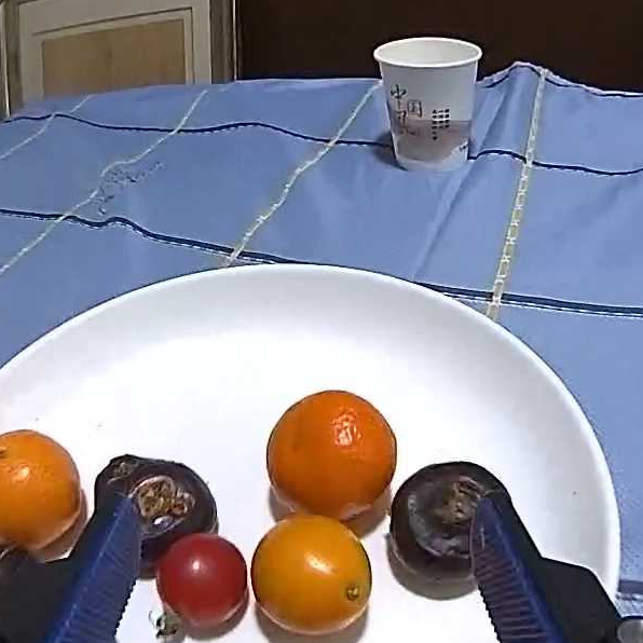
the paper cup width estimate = 5.7cm.
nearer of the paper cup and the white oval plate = The white oval plate.
